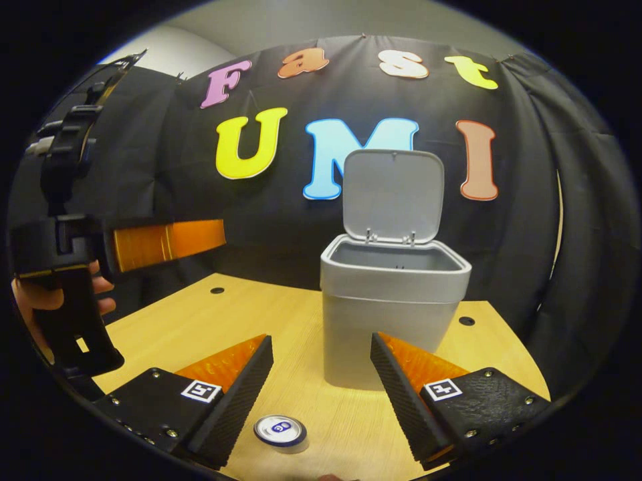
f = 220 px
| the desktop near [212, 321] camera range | 49 cm. |
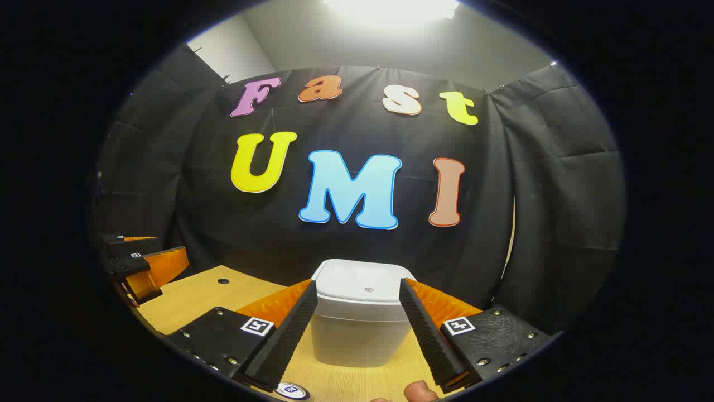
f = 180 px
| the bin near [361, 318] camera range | 22 cm. |
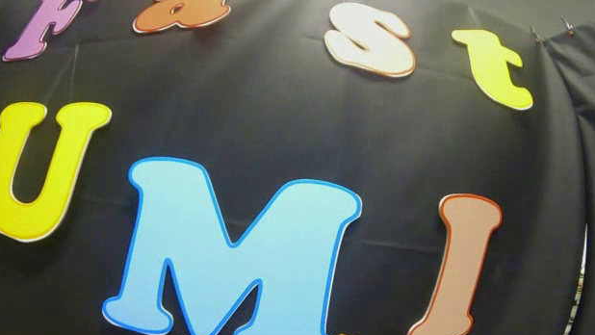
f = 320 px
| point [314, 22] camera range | 56 cm. |
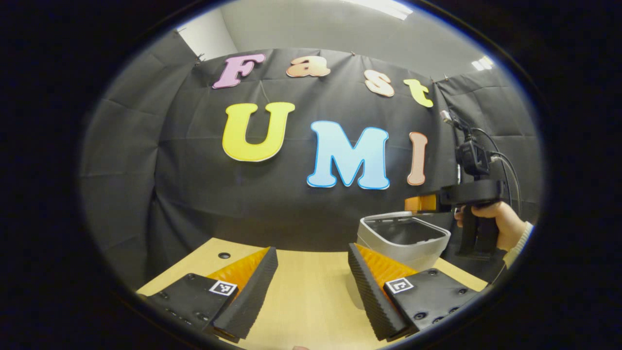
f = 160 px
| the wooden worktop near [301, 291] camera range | 42 cm. |
